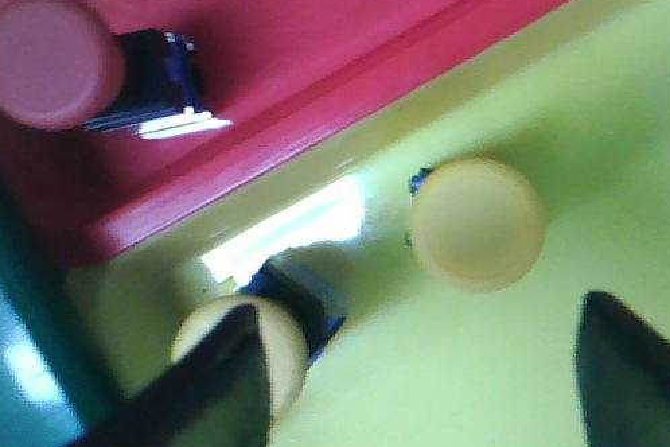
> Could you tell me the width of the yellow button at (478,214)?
3.9 centimeters
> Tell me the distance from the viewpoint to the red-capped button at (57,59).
18.4 centimeters
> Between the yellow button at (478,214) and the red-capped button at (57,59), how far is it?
12.5 centimeters
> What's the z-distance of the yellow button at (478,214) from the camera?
18.9 centimeters
